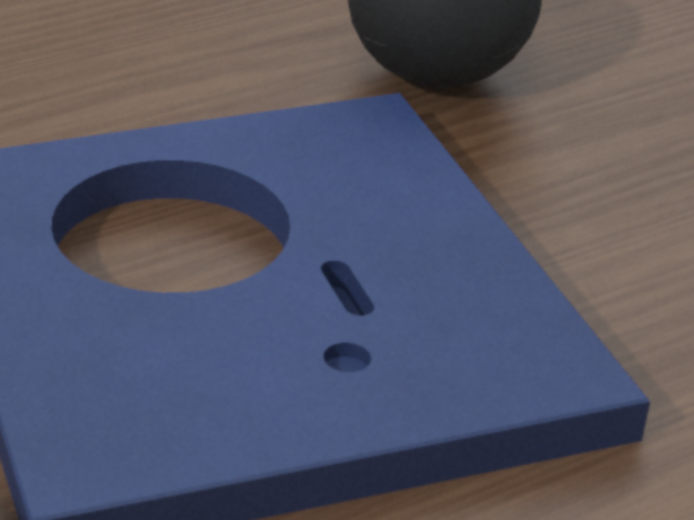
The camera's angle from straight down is 55 degrees.
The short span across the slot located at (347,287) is 0.5 cm.
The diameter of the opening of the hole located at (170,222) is 4.5 cm.
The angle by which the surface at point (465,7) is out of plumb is 14 degrees.
